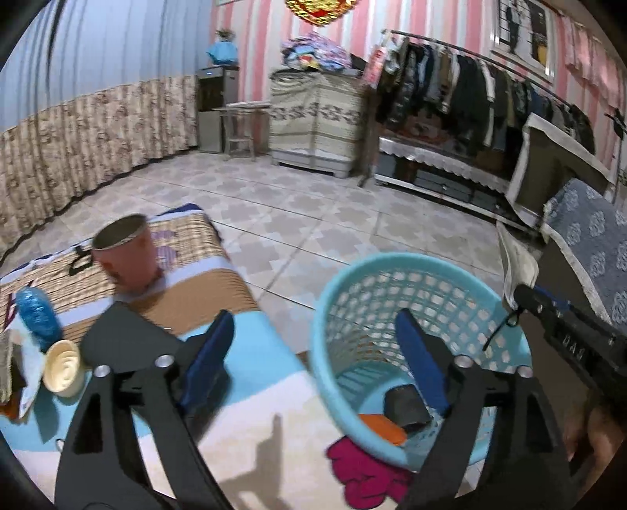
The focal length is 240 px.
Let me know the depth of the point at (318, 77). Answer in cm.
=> 153.0 centimetres
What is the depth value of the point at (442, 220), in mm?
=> 1548 millimetres
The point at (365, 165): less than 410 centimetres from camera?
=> yes
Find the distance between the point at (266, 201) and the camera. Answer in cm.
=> 149.7 centimetres
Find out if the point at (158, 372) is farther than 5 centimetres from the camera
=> yes
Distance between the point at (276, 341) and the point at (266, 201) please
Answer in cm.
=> 137.4 centimetres
